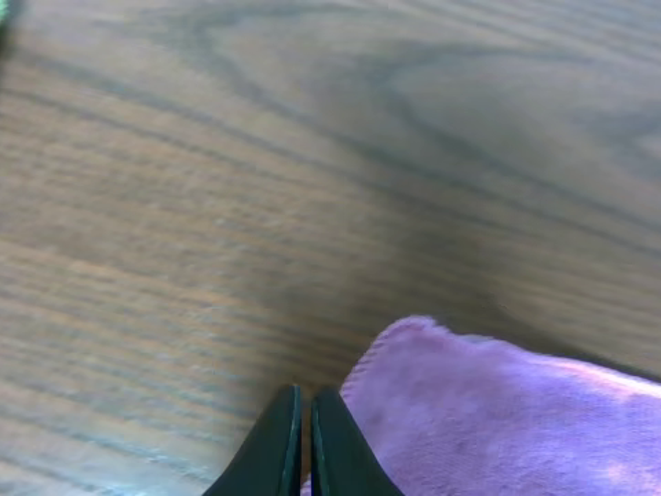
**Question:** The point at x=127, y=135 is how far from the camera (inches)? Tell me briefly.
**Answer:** It's 6.9 inches away.

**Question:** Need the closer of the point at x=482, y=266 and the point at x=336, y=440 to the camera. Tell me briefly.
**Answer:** Closer: the point at x=336, y=440

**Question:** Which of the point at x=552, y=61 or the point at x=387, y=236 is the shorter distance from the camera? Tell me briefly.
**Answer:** It looks like the point at x=387, y=236 is nearer.

